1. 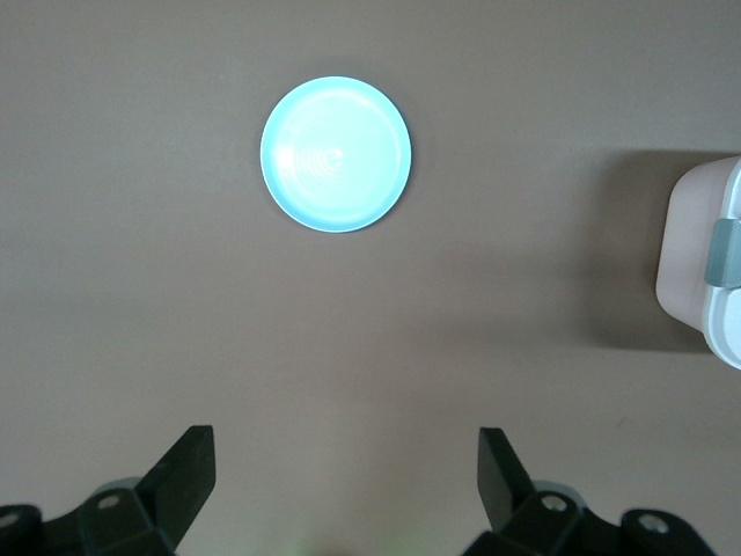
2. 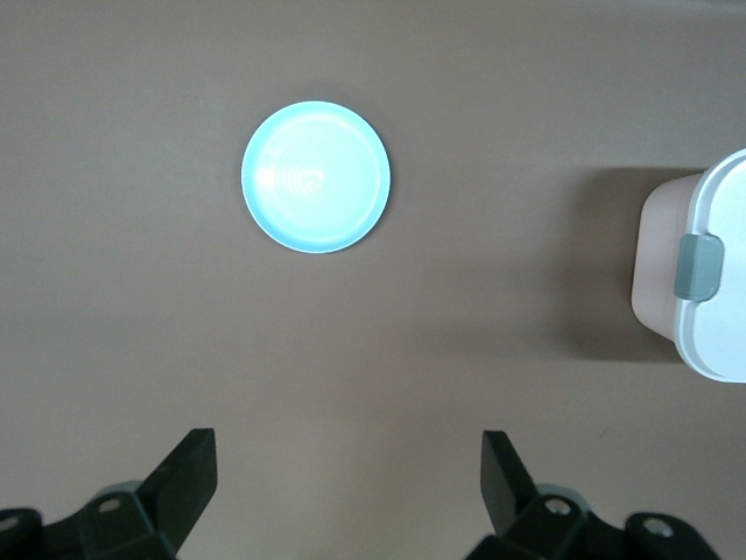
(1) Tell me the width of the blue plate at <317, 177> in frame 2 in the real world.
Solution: 0.187 m
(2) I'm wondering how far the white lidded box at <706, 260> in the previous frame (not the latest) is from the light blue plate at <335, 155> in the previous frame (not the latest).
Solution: 0.429 m
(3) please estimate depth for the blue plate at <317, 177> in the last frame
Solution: 0.574 m
